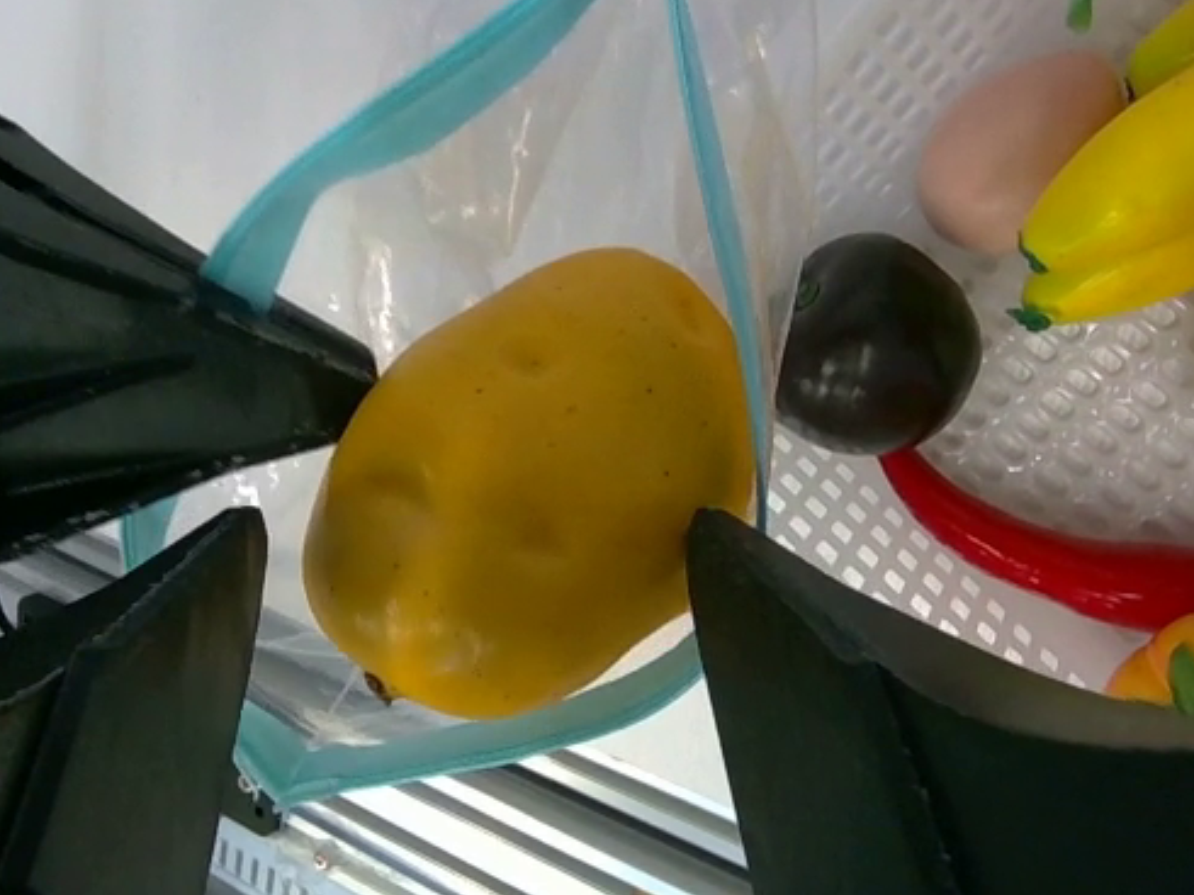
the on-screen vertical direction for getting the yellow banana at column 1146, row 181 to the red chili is down
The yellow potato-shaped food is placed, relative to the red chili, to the left in this shot.
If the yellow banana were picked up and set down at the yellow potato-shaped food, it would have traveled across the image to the left.
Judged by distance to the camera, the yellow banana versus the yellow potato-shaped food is farther.
